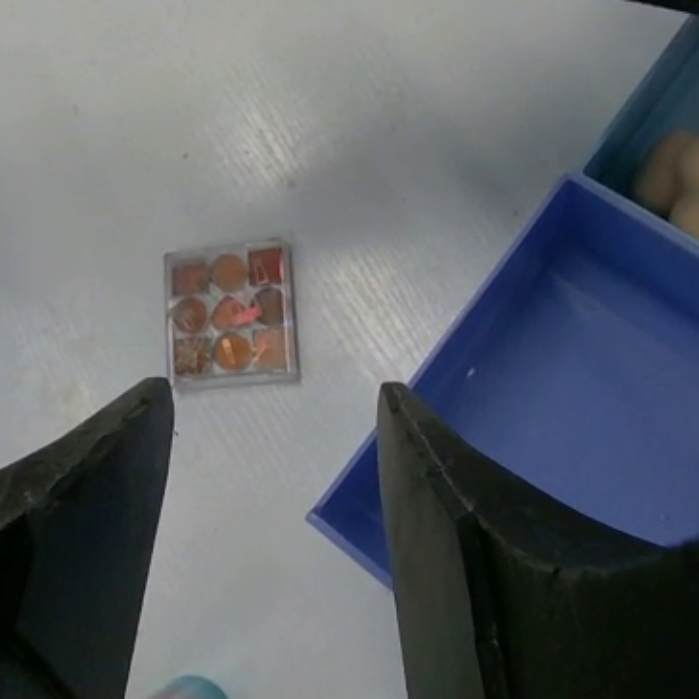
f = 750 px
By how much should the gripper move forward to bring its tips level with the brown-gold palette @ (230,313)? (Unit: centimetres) 16.0 cm
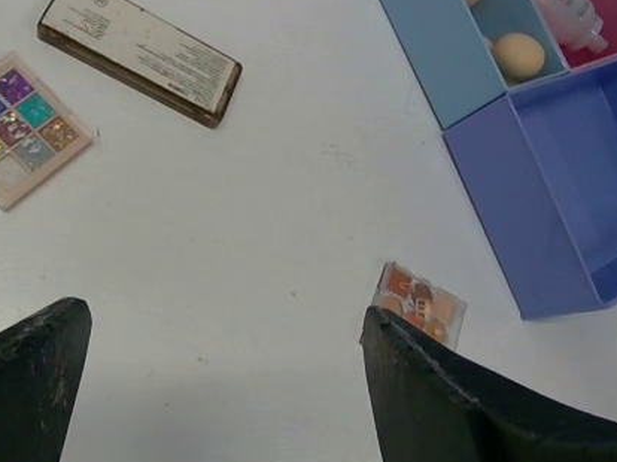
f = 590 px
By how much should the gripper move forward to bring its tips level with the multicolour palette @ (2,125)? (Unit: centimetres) 19.1 cm
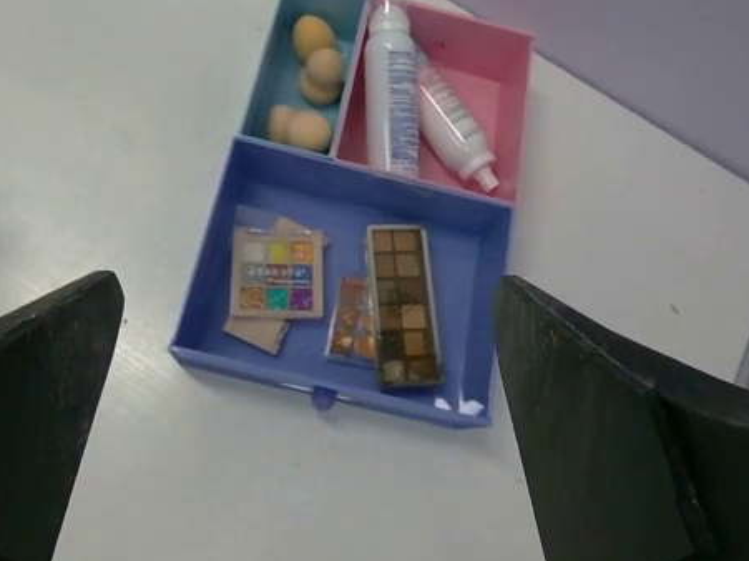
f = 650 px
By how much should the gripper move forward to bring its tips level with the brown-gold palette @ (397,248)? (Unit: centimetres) 23.5 cm
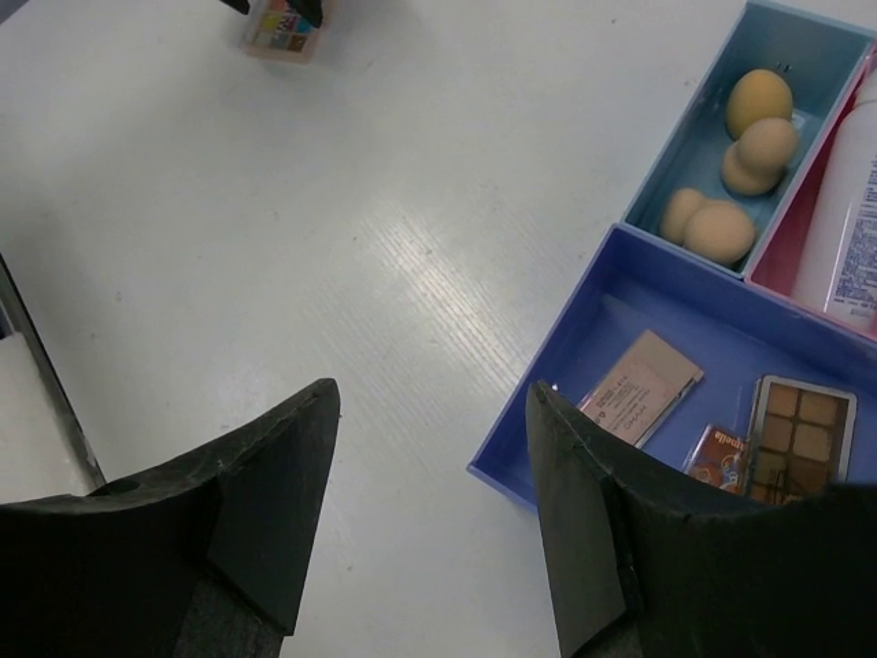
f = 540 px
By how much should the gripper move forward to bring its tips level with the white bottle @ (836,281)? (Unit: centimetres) 12.9 cm
